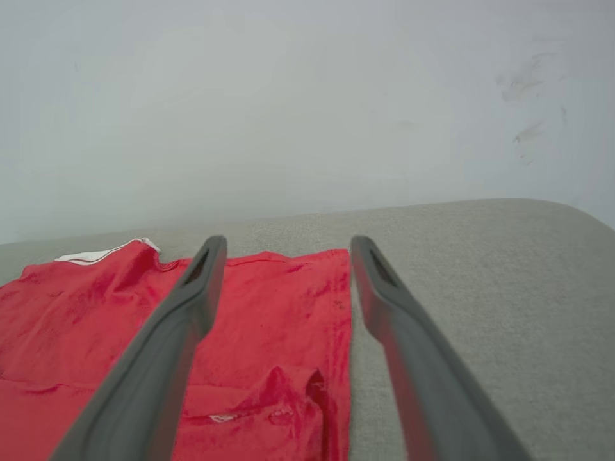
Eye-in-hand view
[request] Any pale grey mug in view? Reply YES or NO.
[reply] NO
[request] Report the depth value at the wall near (286, 96). A rough figure will do. Answer in a sentence.
[reply] It's roughly 52 cm from the lens.
[request] How far off is pixel (204, 391) from whoever took this picture? A rough figure will do. Tell me briefly.
[reply] 22 cm or so.
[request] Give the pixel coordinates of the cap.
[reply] I'd need a view that shows the cap, and this one doesn't.
